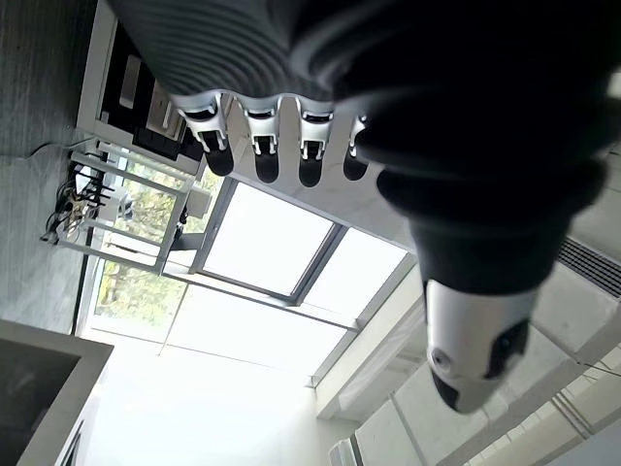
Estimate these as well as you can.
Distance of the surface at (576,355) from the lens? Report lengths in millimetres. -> Roughly 1672 mm.
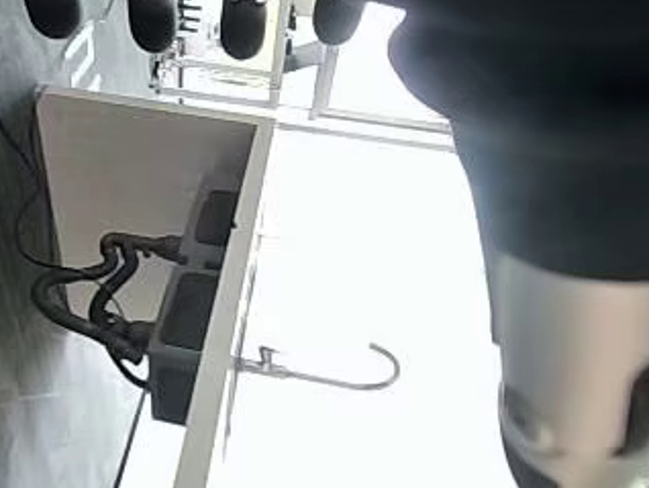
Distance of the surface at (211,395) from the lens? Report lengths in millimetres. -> Roughly 1090 mm.
